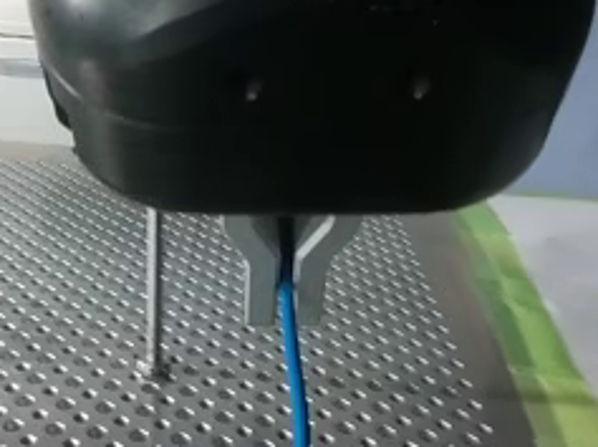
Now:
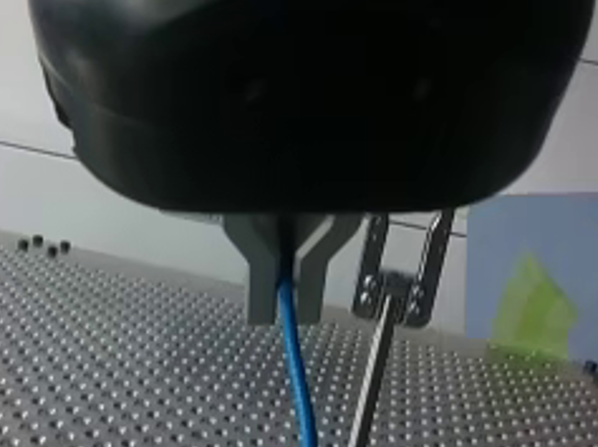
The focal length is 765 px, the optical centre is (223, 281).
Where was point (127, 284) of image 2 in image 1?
out of view
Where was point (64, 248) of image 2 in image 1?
out of view
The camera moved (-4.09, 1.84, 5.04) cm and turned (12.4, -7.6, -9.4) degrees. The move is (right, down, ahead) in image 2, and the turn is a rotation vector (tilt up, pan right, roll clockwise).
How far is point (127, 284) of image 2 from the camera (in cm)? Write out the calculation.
In image 1: out of view, so can't triangulate
Estimated depth ≈ 67.2 cm
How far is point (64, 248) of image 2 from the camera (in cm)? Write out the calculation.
In image 1: out of view, so can't triangulate
Estimated depth ≈ 74.8 cm
